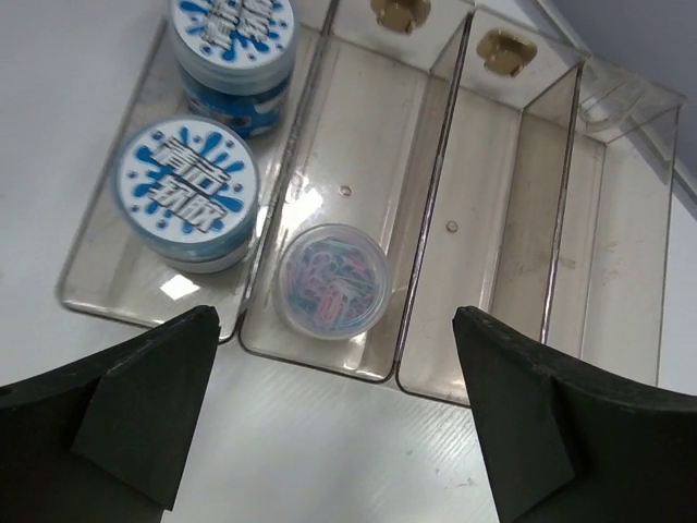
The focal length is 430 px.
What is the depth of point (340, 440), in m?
0.26
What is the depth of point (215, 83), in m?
0.21
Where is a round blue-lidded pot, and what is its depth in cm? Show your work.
Position in the image: (233, 46)
Endpoints: (180, 69), (292, 69)
Size in pixels = 292 - 180 = 112 px
Physical size ~ 5.6 cm
Depth = focal length * physical size / size in pixels = 430 * 5.6 / 112 = 21.5 cm
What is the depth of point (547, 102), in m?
0.30
